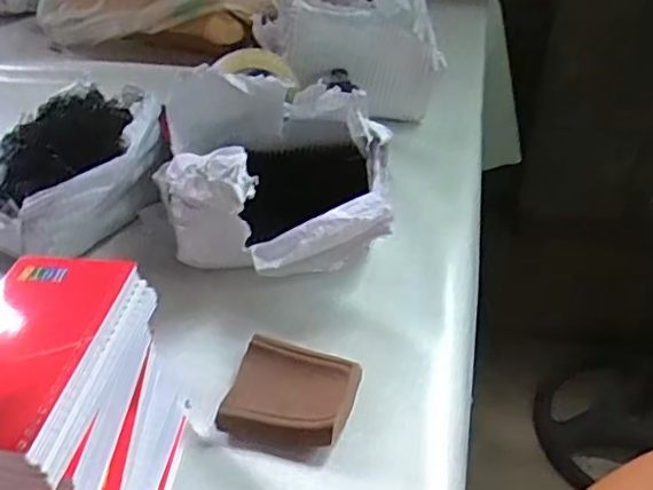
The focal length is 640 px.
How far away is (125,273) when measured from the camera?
15.42 inches

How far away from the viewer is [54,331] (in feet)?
1.167

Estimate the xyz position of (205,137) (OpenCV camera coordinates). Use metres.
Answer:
(-0.122, -0.108, 0.642)

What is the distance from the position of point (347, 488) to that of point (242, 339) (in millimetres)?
156

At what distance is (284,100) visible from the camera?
622 millimetres

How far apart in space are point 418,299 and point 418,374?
8.2cm

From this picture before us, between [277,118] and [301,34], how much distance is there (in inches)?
5.82

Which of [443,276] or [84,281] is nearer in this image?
[84,281]

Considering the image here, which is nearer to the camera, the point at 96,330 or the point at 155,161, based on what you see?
the point at 96,330

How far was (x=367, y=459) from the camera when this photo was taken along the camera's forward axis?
448 mm

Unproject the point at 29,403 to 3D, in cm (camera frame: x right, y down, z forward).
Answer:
(-14.9, 8.0, 32.0)

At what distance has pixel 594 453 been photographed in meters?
1.371

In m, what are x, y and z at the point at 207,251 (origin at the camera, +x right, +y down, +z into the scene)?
(-0.106, 0.006, 0.572)

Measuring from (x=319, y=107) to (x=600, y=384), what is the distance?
1286 millimetres

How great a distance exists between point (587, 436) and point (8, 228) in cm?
126.6

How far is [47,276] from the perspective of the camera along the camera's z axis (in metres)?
0.386

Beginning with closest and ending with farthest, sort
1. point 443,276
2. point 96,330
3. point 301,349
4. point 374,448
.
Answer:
point 96,330 → point 374,448 → point 301,349 → point 443,276

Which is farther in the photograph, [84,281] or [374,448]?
[374,448]

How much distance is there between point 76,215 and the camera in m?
0.580

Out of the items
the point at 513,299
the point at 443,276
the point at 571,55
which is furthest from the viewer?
the point at 513,299

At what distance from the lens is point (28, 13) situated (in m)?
1.092

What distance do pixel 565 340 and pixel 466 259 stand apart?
1.189m

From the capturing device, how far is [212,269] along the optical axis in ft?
1.923
